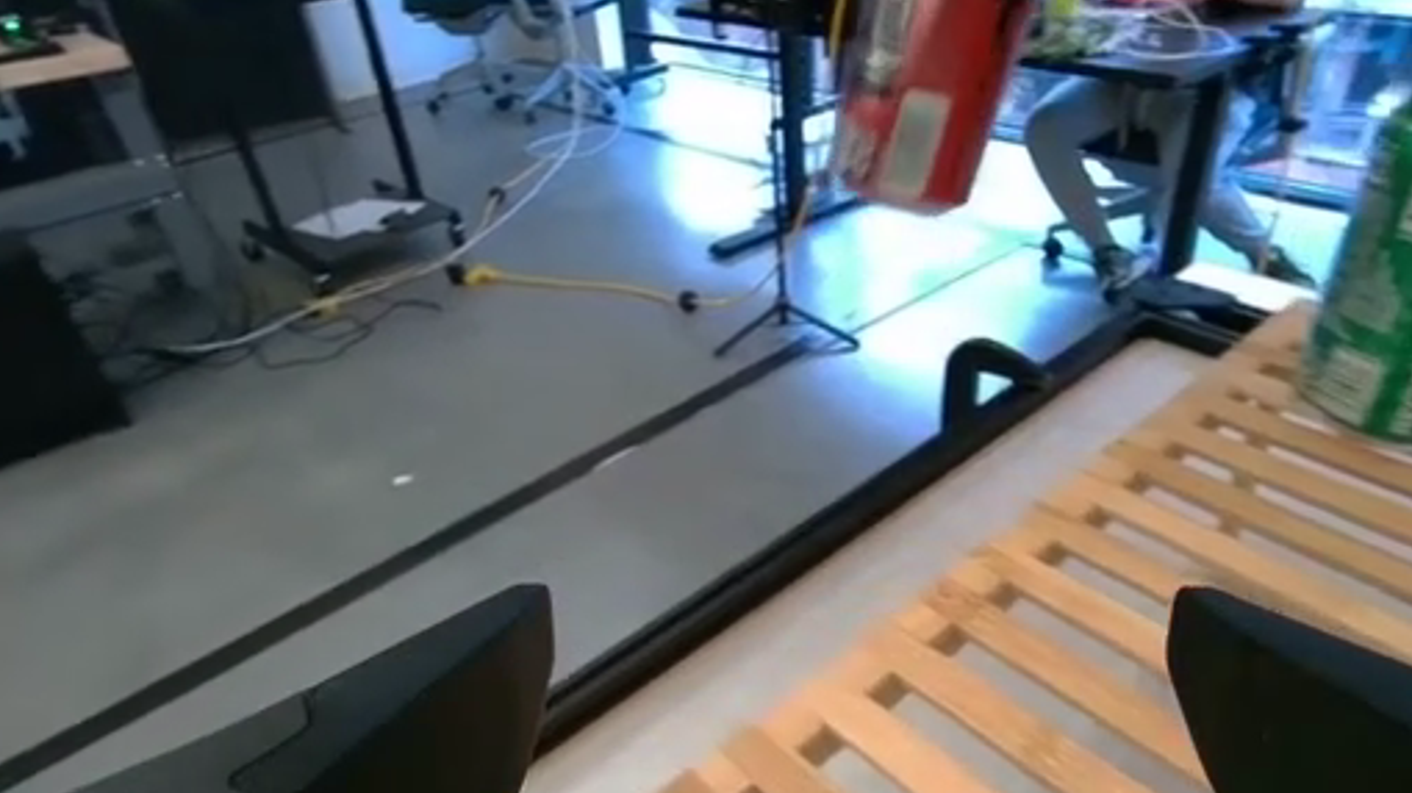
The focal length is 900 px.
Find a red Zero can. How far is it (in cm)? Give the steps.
Location: (941, 23)
Endpoints: (849, 64), (997, 101)
Size in pixels = √((997 - 849)² + (101 - 64)²) = 153 px
Actual size ≈ 6.0 cm
Distance = focal length · actual size / size in pixels = 900 · 6.0 / 153 = 35.3 cm
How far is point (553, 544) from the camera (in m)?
1.899
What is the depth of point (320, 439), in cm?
231.8
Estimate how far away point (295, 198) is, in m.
3.469
